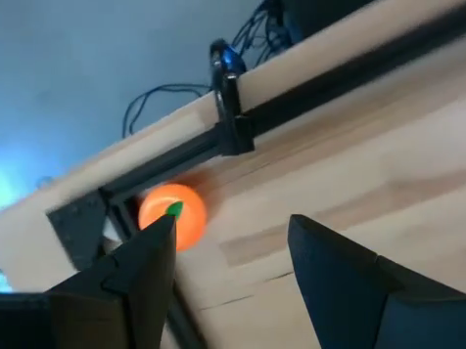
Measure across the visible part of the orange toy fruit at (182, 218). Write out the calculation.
Actual size: about 4.9 cm
Opposite edges: (145, 196), (204, 231)
Size in pixels = sqrt((204 - 145)^2 + (231 - 196)^2) = 69 px
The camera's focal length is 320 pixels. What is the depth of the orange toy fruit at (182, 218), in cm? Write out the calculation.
Depth = focal length * actual size / size in pixels = 320 * 4.9 / 69 = 22.7 cm
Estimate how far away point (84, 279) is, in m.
0.062
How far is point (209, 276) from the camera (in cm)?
27.8
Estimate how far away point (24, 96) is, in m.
1.189
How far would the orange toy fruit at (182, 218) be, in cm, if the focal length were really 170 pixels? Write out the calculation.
Depth = focal length * actual size / size in pixels = 170 * 4.9 / 69 = 12.1 cm
